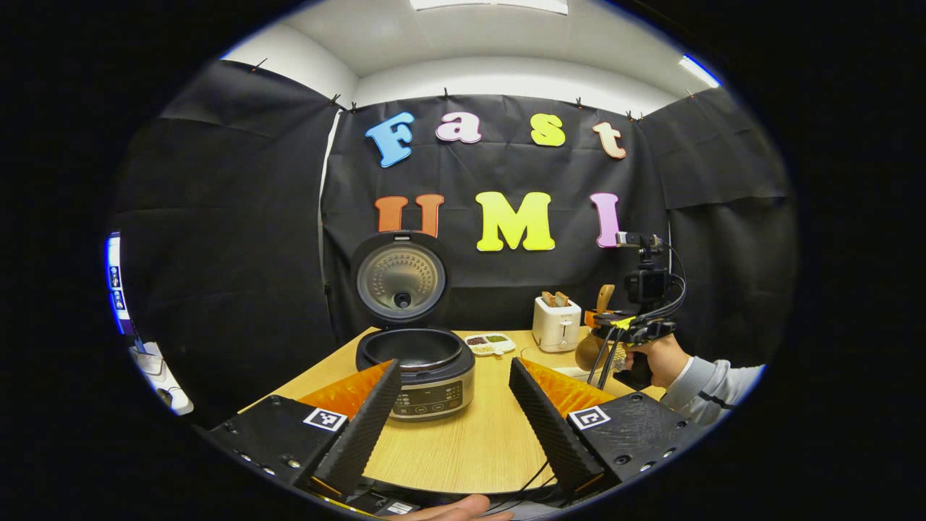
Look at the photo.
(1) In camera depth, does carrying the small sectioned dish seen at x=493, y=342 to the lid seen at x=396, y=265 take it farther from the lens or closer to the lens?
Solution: closer
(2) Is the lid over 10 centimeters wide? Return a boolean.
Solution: true
